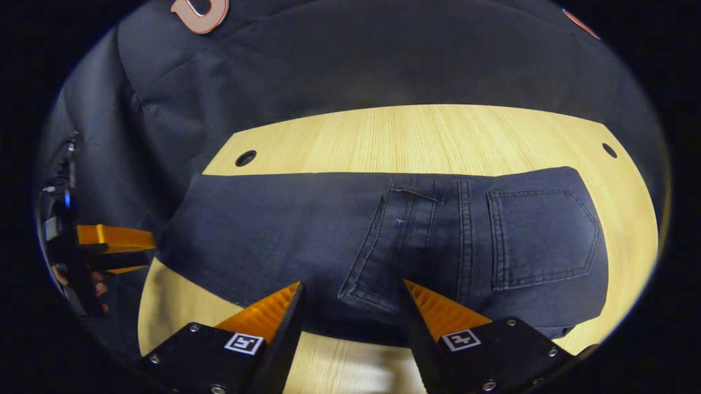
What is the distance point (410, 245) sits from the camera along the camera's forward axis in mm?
188

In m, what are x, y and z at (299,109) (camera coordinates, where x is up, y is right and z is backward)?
(0.236, -0.119, -0.460)

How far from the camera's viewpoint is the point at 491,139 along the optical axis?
284mm

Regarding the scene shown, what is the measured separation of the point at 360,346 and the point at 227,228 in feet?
0.80

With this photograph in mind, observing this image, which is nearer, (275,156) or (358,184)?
(358,184)

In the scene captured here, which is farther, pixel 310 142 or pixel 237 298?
pixel 310 142

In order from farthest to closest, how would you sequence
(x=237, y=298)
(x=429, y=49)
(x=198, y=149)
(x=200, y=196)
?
1. (x=198, y=149)
2. (x=200, y=196)
3. (x=429, y=49)
4. (x=237, y=298)

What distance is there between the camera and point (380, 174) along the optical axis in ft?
0.89

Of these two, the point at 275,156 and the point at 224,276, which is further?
the point at 275,156

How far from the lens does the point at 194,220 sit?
30.2cm

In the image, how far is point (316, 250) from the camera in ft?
0.71

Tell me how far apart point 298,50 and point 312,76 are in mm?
74

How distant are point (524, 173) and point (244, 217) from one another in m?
0.38

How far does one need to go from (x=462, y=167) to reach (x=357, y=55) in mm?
292

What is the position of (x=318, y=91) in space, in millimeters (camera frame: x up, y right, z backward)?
(260, -68, -409)

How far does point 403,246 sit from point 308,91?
1.347 feet

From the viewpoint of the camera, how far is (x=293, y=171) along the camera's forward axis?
34.8cm

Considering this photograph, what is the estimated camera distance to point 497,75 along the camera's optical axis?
26.8 cm

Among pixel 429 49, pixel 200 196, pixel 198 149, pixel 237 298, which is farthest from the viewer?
pixel 198 149

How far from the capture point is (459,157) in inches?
10.87

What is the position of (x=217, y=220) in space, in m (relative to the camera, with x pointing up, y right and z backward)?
(-0.041, -0.208, -0.287)

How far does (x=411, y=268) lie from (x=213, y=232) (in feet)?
0.91

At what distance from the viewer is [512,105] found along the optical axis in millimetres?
314
